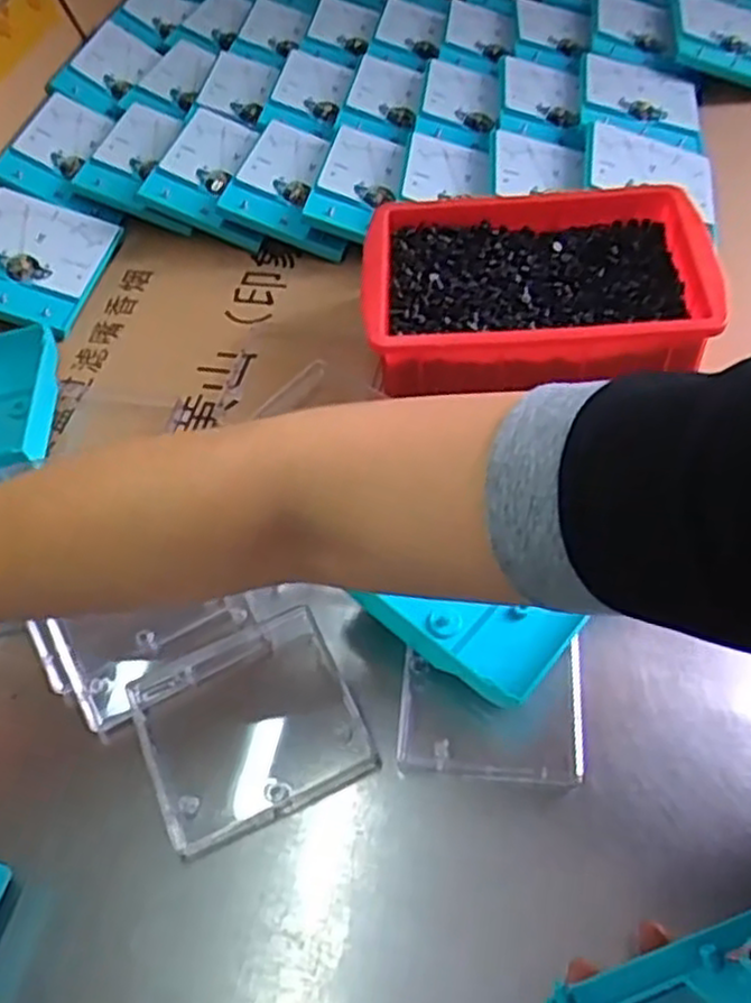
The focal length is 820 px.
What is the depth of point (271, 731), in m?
0.39
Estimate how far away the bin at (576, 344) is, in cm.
51.2
